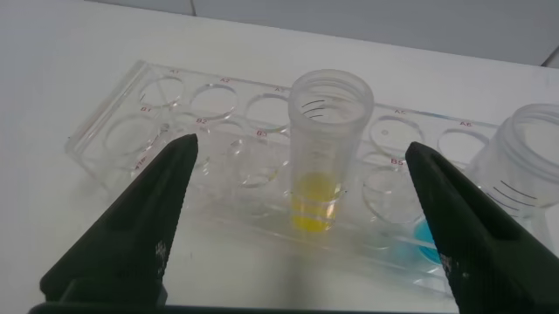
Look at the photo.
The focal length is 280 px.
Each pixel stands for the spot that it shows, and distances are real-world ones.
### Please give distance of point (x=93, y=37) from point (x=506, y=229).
16.5 inches

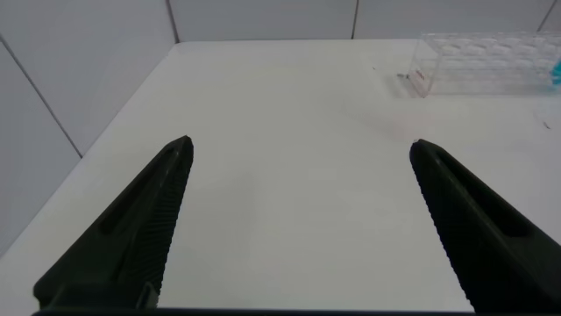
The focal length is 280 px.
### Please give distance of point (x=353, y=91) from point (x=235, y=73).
8.3 inches

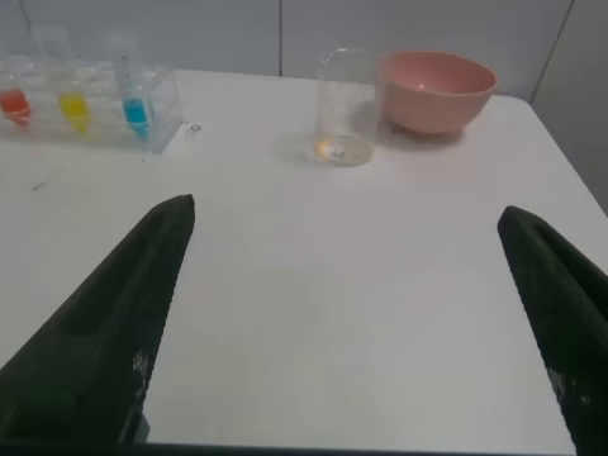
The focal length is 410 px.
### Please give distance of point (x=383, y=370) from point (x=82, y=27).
26.7 inches

